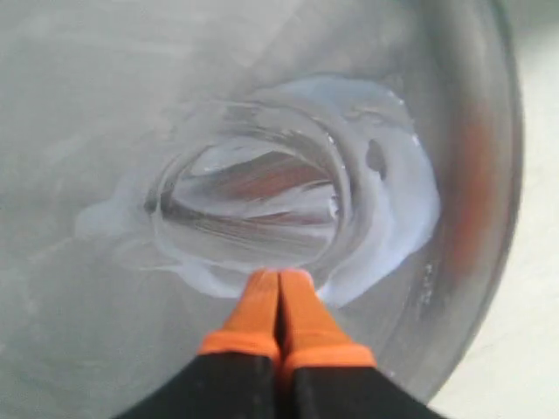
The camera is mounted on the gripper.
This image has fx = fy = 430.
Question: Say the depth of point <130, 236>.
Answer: Approx. 5.7 inches.

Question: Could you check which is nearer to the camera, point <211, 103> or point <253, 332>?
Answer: Point <253, 332>.

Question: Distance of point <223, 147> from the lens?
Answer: Approx. 5.5 inches.

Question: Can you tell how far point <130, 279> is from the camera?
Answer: Approx. 5.9 inches.

